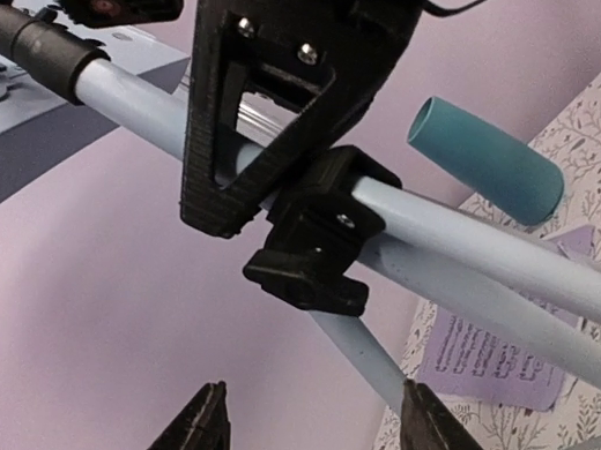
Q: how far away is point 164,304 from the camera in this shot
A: Approximately 24.1 inches
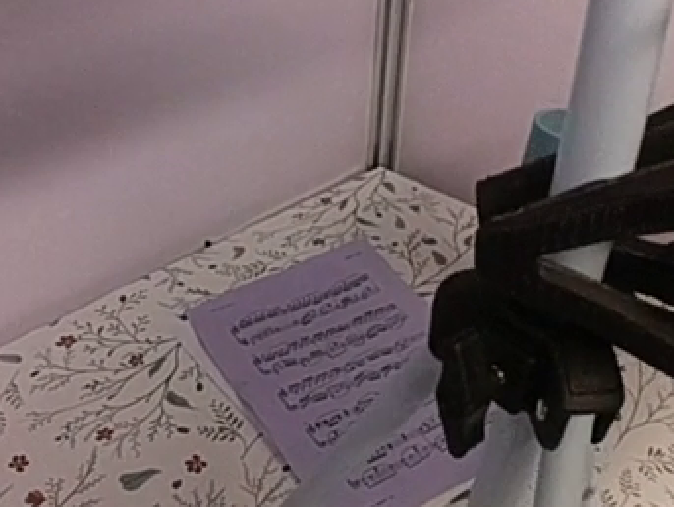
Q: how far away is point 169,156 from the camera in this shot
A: Approximately 26.4 inches
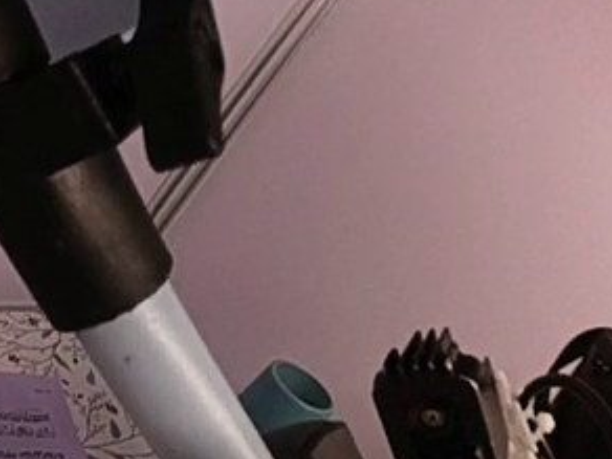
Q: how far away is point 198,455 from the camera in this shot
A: Approximately 4.8 inches
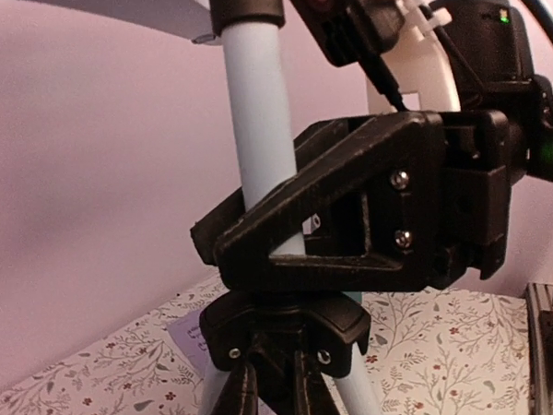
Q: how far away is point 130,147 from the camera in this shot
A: Approximately 22.8 inches
